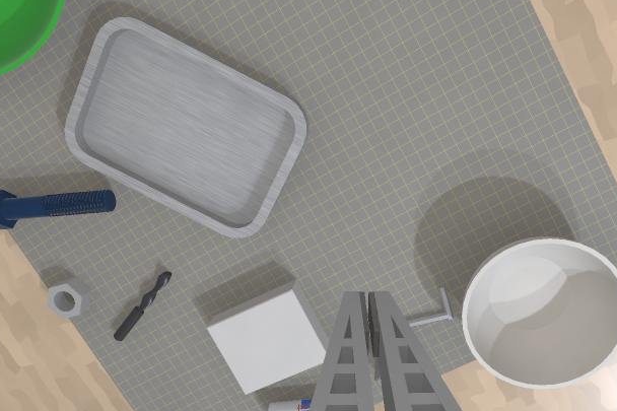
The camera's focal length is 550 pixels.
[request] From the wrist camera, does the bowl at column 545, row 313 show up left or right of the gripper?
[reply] The answer is right.
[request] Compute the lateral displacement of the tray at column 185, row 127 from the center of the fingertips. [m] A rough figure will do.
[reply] 0.11 m left, approximately.
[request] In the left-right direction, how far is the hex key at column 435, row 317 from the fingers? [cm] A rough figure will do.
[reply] Roughly 7 cm right.
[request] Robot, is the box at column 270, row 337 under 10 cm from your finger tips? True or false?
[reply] False
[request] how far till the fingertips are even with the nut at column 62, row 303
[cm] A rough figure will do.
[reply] 23 cm more.
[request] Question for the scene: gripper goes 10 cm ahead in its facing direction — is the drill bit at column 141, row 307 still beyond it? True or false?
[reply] True
